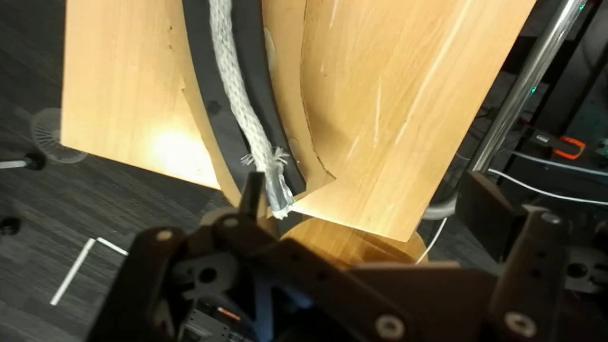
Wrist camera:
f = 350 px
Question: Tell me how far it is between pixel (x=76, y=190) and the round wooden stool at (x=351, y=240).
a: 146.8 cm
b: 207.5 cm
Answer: a

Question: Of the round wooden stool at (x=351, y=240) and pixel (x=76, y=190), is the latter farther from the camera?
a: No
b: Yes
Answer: b

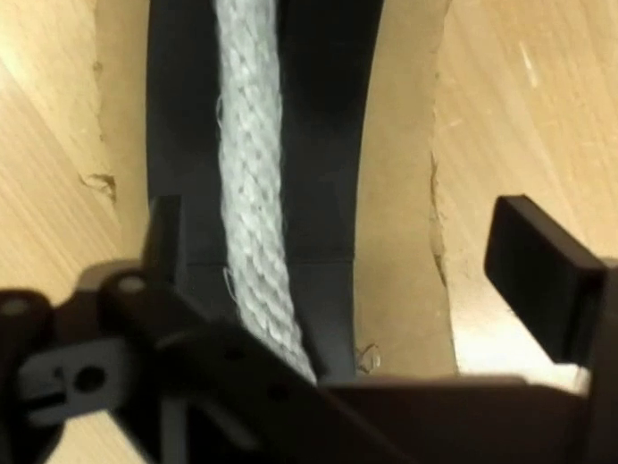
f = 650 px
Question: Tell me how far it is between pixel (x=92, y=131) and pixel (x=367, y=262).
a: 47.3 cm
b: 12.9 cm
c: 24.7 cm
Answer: b

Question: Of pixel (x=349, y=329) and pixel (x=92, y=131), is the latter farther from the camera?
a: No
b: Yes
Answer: b

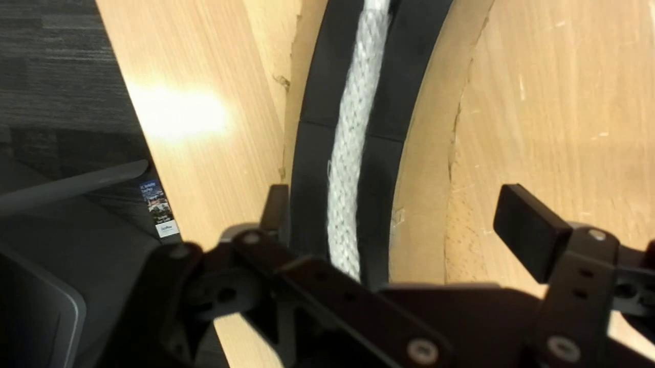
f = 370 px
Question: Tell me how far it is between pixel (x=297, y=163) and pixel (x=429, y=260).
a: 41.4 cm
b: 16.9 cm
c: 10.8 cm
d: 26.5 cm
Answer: c

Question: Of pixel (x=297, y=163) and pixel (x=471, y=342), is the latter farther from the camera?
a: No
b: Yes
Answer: a

